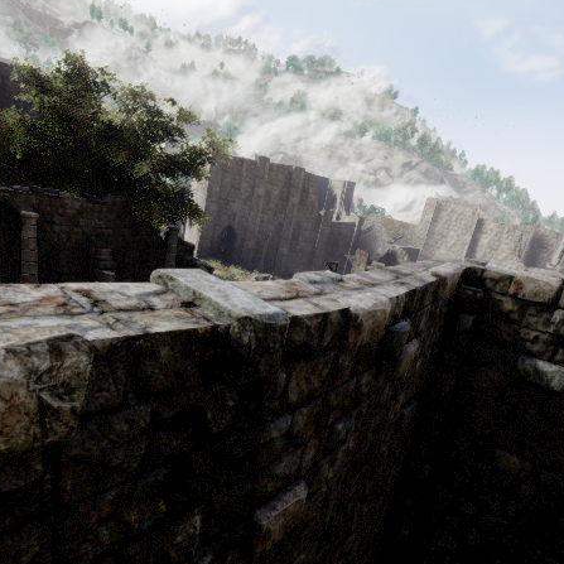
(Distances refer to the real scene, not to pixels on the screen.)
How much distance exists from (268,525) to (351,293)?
1.91m

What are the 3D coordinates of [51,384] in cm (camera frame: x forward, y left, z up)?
(131, 72, -33)

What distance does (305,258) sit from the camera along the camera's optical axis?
5072 cm

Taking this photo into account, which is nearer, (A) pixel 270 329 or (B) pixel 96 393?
(B) pixel 96 393

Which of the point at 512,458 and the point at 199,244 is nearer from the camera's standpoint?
the point at 512,458

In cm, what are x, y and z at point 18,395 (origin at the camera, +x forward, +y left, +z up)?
(125, 78, -34)

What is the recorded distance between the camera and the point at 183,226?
5321cm

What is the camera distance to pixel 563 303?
5.70m

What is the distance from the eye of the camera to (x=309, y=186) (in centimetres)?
4812

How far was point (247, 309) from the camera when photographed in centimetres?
208

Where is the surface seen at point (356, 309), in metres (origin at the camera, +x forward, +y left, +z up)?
(2.97, -0.56, -0.21)

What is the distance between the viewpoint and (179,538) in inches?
89.2

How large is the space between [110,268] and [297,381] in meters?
21.7

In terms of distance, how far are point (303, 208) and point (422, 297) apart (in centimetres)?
4507

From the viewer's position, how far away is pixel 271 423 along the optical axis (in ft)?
8.65

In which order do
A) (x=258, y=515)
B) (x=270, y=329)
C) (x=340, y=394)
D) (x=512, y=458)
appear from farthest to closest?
(x=512, y=458) → (x=340, y=394) → (x=258, y=515) → (x=270, y=329)

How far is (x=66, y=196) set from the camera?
20.7 metres

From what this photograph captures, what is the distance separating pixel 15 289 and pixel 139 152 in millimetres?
22066

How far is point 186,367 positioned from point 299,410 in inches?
50.8

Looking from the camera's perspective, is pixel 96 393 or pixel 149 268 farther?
pixel 149 268

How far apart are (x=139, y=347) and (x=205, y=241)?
146 ft

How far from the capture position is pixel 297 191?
4730 cm

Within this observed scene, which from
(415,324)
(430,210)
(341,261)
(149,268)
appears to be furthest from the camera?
(341,261)
